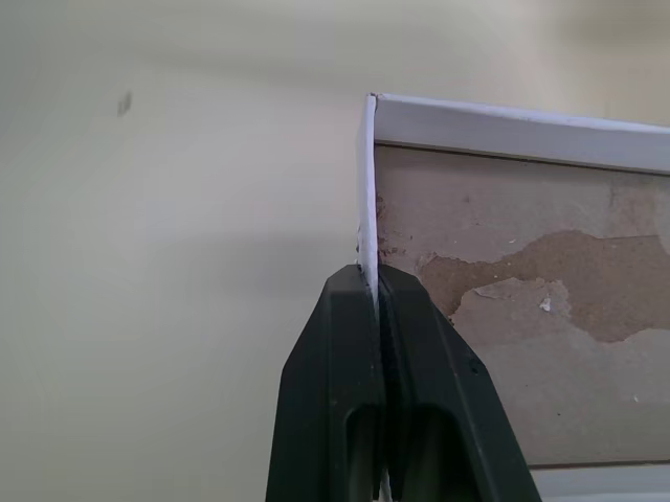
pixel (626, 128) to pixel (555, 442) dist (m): 0.089
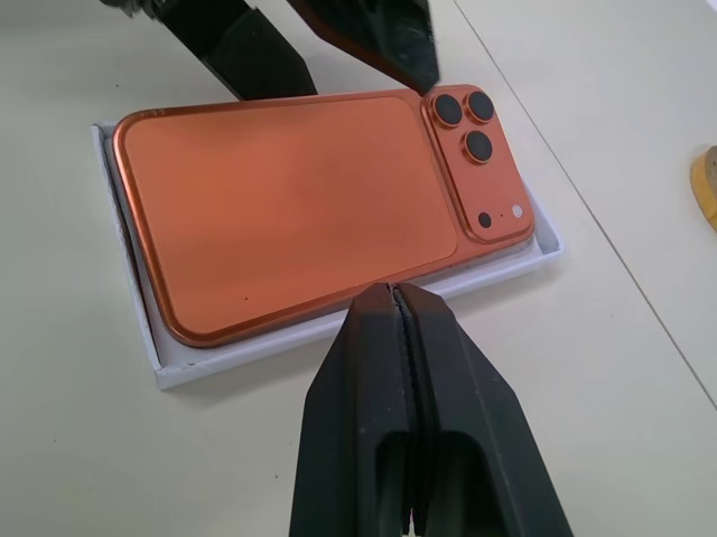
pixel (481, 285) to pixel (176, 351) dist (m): 0.132
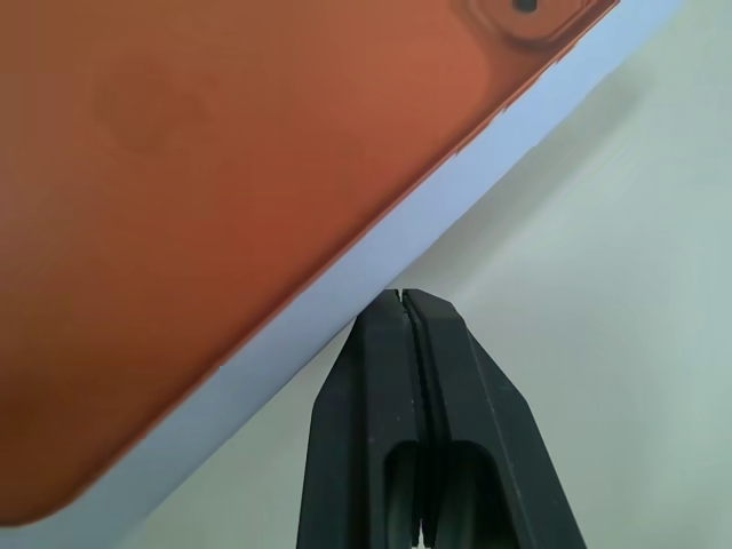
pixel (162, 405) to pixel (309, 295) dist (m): 0.029
